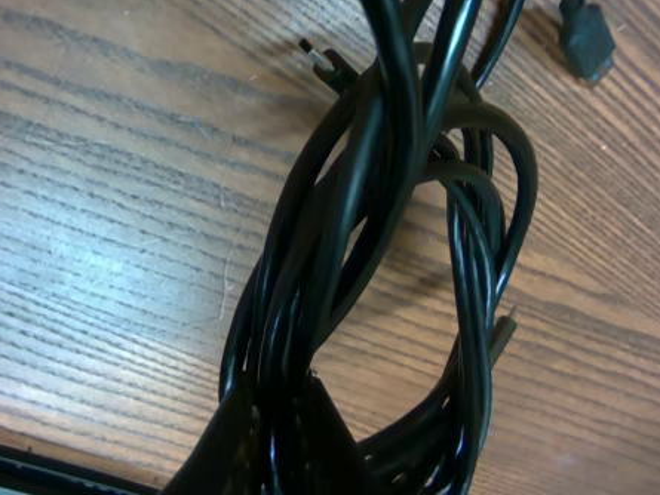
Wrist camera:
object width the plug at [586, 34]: 0.7 inches
